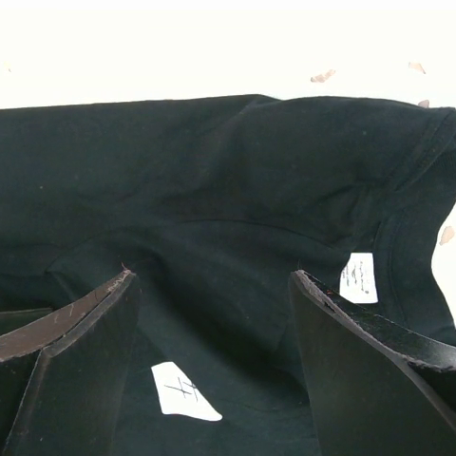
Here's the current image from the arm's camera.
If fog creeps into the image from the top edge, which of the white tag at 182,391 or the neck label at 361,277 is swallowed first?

the neck label

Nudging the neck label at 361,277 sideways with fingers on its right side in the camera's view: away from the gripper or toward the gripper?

toward the gripper

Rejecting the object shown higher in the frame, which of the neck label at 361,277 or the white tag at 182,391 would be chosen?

the white tag

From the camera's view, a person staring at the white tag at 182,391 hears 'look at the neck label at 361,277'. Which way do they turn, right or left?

right

